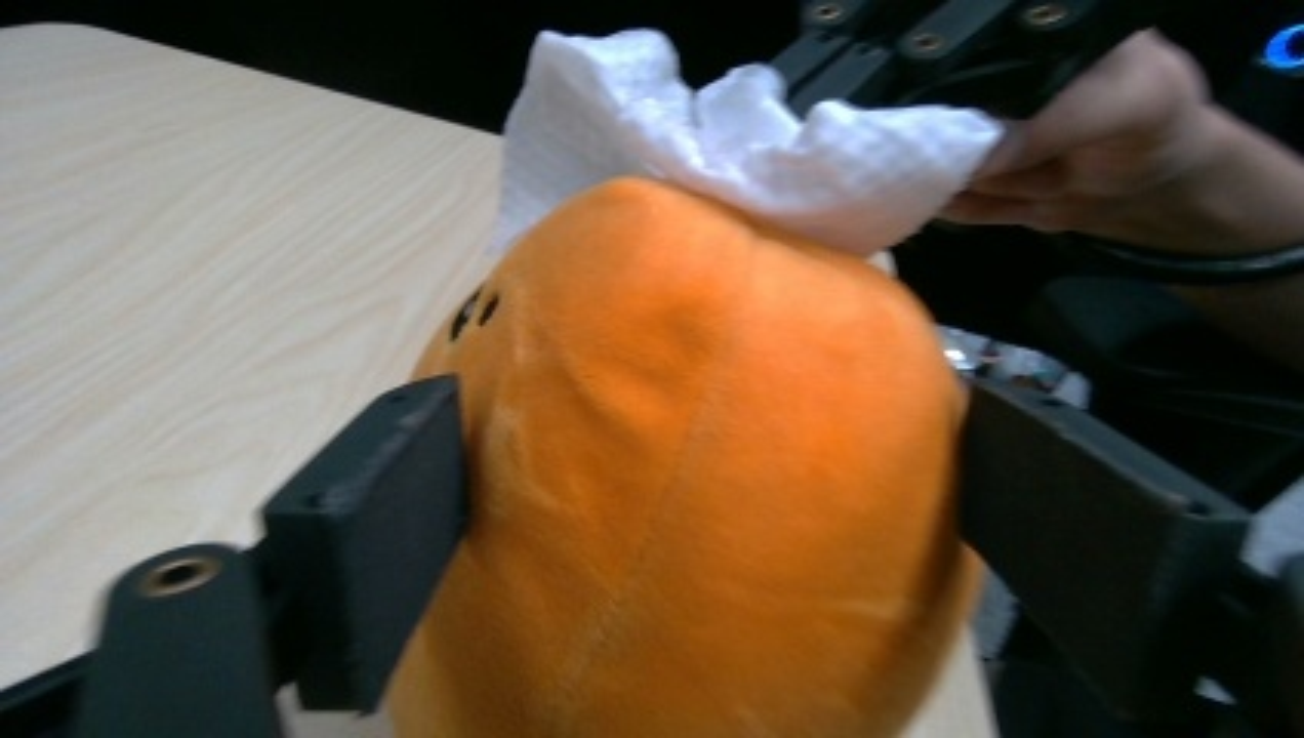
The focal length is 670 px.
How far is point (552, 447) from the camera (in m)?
0.08
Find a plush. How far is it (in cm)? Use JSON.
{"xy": [708, 585], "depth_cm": 7.8}
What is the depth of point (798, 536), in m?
0.08
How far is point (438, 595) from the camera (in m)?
0.09
